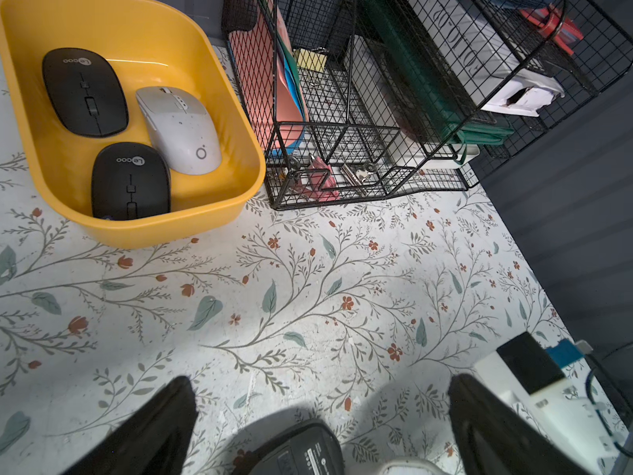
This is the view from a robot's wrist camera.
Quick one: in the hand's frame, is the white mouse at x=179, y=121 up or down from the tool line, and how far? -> 65 mm up.
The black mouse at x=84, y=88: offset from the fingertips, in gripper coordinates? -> 218 mm left; 92 mm up; 215 mm forward.
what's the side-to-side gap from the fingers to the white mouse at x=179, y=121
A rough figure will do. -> 137 mm left.
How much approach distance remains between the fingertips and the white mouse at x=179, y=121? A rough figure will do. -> 218 mm.
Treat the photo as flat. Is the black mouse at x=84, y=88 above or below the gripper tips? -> Above.
